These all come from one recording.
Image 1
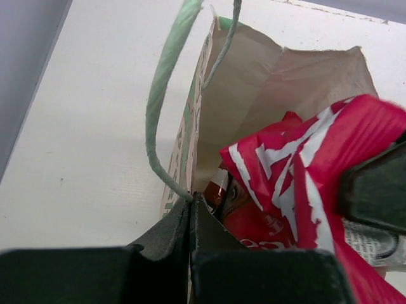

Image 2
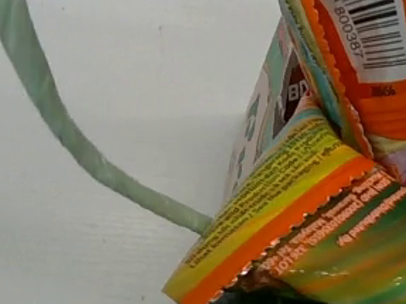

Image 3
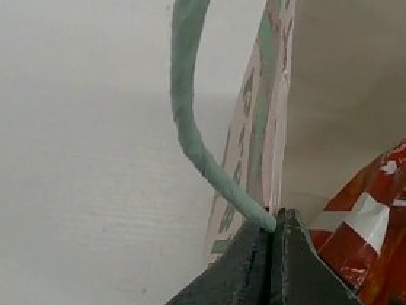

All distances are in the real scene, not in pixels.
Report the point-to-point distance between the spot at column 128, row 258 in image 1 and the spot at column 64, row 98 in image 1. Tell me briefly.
It's about 44.9 centimeters.
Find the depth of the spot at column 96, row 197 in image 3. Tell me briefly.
Close to 40.1 centimeters.
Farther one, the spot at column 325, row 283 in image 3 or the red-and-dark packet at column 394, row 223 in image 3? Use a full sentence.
My answer is the red-and-dark packet at column 394, row 223 in image 3.
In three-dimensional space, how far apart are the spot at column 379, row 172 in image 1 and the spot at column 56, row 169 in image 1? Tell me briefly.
Roughly 41.4 centimeters.
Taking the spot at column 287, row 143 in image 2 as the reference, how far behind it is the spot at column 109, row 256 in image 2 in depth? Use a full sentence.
The spot at column 109, row 256 in image 2 is farther by 29.4 centimeters.
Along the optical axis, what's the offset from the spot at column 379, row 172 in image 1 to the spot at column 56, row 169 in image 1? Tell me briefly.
Roughly 30.7 centimeters farther from the camera.
